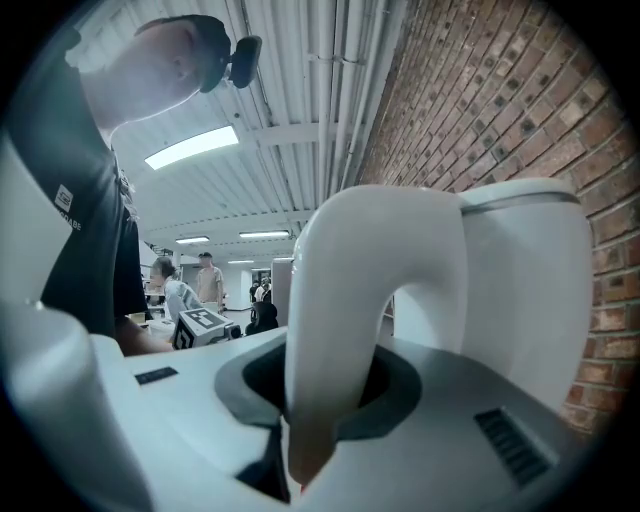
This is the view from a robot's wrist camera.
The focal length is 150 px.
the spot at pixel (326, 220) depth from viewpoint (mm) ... 62
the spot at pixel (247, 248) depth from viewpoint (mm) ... 3569
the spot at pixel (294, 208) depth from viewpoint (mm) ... 3086
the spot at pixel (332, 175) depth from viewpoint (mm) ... 1679
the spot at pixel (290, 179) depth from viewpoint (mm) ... 2193
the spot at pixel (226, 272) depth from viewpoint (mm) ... 3498
